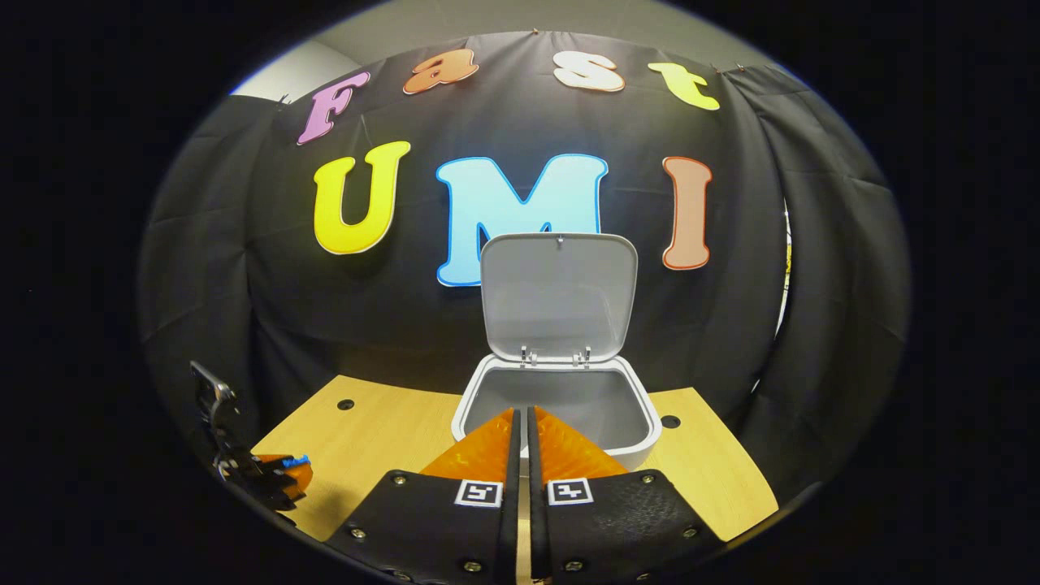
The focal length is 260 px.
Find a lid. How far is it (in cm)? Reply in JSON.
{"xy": [557, 277], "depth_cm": 30.4}
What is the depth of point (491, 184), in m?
0.45
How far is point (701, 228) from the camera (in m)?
0.46
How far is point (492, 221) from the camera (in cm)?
46.4
